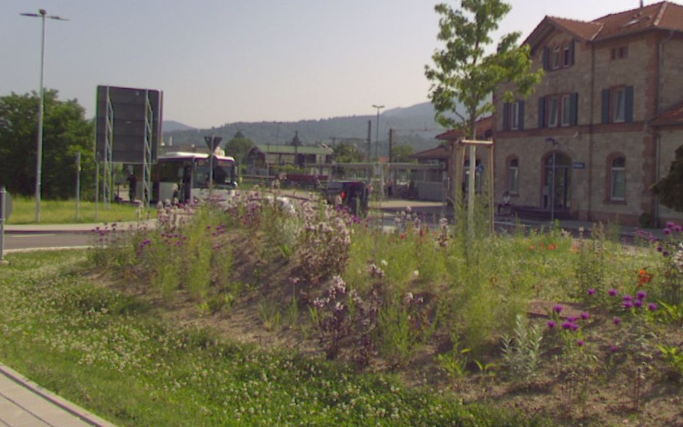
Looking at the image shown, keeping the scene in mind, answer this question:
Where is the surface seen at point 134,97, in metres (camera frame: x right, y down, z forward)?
(-10.17, -5.59, 38.70)

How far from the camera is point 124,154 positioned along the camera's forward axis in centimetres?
3863

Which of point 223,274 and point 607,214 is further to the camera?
point 607,214

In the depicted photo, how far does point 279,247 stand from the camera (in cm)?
927

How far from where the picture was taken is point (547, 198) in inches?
1621

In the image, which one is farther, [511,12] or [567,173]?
[567,173]

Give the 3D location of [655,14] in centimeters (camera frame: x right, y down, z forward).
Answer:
(1539, -945, 3735)

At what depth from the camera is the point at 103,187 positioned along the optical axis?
38051 millimetres

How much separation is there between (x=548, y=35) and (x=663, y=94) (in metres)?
8.50

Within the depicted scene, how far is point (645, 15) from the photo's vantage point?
128 feet

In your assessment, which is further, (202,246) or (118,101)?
(118,101)

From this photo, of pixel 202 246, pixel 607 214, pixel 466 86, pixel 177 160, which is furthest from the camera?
pixel 177 160

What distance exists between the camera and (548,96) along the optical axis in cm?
4107

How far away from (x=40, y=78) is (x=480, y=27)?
72.3 ft

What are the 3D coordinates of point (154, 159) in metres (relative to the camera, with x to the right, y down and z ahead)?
(-9.32, -2.65, 39.41)

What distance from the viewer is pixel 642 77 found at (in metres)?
34.5

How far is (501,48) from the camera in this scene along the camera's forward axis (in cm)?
1436

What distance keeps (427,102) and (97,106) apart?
27.1 metres

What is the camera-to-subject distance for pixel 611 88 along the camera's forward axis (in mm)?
36472

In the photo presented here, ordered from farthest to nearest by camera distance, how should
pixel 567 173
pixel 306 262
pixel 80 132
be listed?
pixel 80 132, pixel 567 173, pixel 306 262

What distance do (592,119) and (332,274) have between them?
32725mm

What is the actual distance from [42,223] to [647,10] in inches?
1238

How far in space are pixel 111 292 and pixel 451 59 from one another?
753cm
